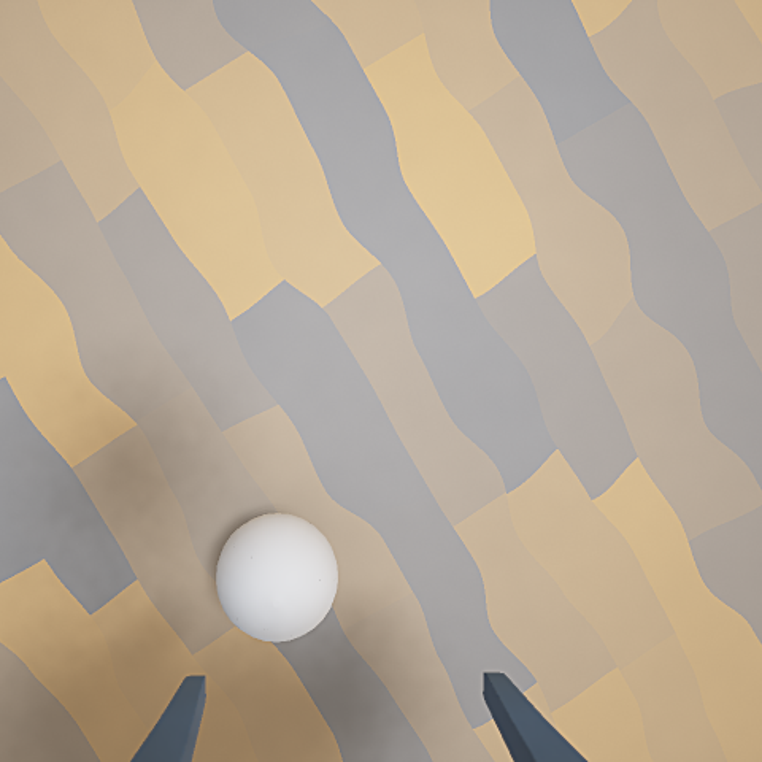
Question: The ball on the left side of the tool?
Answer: yes

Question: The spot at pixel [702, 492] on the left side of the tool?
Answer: no

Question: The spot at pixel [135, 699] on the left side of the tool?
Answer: yes

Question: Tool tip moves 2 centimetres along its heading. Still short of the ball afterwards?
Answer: yes

